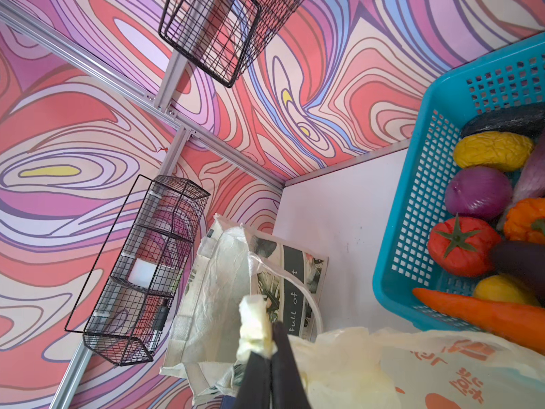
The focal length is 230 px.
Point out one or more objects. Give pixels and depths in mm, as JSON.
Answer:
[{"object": "carrot", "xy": [499, 319], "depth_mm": 230}, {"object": "teal basket", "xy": [414, 198], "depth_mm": 347}, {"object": "tomato", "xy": [460, 244], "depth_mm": 295}]

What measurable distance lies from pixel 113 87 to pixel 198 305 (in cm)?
57.5

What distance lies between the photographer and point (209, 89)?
576 mm

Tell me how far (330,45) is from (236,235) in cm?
36.0

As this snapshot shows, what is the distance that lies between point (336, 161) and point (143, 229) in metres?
0.555

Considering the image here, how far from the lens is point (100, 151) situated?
58.0 centimetres

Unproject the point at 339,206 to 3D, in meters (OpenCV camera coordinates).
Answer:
(0.168, 0.004, 0.579)

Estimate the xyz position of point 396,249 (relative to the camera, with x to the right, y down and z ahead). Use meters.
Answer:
(0.178, 0.061, 0.330)

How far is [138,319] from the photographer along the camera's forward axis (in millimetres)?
566

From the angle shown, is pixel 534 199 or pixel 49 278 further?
pixel 49 278

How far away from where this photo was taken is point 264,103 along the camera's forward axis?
0.564 m

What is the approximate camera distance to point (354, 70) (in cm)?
42.6

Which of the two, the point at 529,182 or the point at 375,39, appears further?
the point at 375,39

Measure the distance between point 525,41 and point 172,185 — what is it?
2.349 feet

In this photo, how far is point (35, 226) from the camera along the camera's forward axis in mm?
494

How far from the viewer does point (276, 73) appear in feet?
1.590

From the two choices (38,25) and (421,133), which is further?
(38,25)

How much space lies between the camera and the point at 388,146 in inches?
21.75
